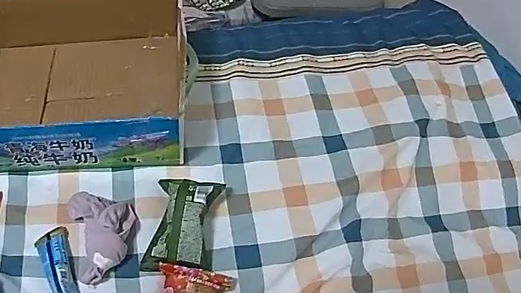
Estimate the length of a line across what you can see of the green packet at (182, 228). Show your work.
Real span ≈ 10.5 cm
Edge pixels: (175, 263), (192, 181)
Span in pixels = sqrt((192 - 175)^2 + (263 - 181)^2) = 84 px
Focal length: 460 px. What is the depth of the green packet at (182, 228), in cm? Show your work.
Distance = focal length * real span / span in pixels = 460 * 10.5 / 84 = 57.5 cm
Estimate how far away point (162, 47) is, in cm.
68.5
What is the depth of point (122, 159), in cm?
57.9
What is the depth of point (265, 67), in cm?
70.7
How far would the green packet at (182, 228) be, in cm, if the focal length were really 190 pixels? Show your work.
Distance = focal length * real span / span in pixels = 190 * 10.5 / 84 = 23.8 cm
